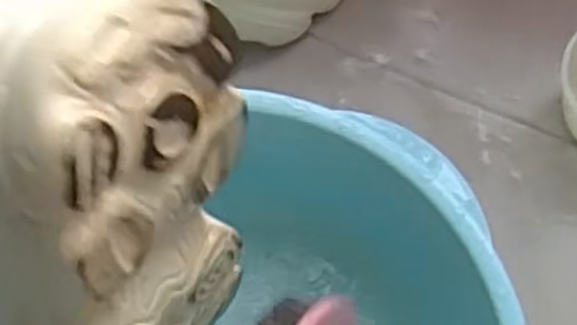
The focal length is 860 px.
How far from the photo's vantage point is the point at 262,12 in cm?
50.7

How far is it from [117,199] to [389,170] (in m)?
0.168

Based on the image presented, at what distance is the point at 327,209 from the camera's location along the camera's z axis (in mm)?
443

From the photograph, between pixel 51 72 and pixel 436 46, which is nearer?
pixel 51 72

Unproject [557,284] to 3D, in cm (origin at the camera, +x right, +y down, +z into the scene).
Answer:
(15.8, 7.1, 48.7)

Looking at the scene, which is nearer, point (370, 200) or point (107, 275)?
point (107, 275)

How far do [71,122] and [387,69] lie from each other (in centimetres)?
31.3

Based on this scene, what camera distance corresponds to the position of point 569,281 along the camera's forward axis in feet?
1.594

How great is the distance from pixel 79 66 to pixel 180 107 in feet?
0.150

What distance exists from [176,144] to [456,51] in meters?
0.301

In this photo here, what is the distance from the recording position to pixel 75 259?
0.927ft

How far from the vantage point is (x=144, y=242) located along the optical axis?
1.020ft

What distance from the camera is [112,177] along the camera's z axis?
278mm

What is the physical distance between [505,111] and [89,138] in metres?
0.320

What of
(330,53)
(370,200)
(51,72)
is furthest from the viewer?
(330,53)

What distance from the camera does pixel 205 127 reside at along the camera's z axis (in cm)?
31.8

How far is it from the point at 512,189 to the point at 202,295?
0.720 feet

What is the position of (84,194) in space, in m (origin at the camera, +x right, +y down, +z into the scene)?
(-0.061, 0.010, 0.269)

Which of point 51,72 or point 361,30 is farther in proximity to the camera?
point 361,30

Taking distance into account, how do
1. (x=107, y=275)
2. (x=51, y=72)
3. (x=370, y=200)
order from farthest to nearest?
(x=370, y=200), (x=107, y=275), (x=51, y=72)

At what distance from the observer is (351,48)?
544 mm

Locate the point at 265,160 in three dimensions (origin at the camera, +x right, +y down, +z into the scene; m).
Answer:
(-0.011, -0.001, 0.445)

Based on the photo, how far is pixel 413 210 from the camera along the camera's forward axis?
0.420 m
